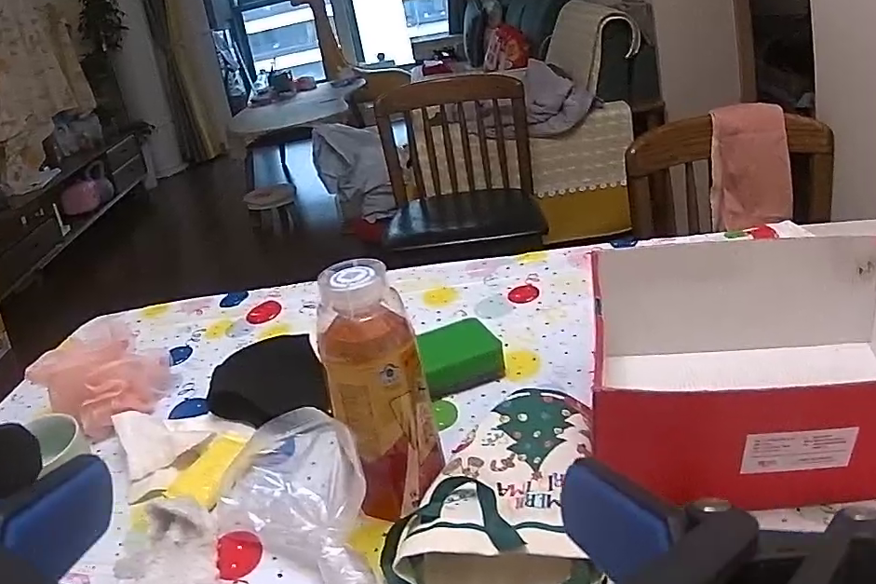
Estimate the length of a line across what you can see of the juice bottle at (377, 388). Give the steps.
Physical size: about 6.0 cm
Edge pixels: (331, 400), (423, 377)
Size in pixels = sqrt((423 - 331)^2 + (400 - 377)^2) = 95 px
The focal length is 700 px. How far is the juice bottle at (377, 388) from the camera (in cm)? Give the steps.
Depth = focal length * physical size / size in pixels = 700 * 6.0 / 95 = 44.2 cm
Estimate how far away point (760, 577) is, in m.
0.074
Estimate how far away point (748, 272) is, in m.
0.524
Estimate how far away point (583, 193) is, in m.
2.060
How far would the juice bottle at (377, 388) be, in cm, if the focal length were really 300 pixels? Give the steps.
Depth = focal length * physical size / size in pixels = 300 * 6.0 / 95 = 18.9 cm
